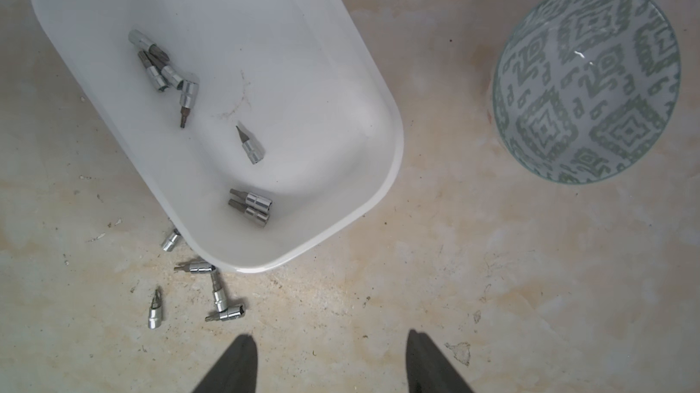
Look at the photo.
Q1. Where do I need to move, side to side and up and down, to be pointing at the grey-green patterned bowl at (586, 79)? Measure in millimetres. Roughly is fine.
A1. 194 millimeters to the right, 48 millimeters up

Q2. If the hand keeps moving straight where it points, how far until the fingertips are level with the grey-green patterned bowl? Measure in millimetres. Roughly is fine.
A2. ~169 millimeters

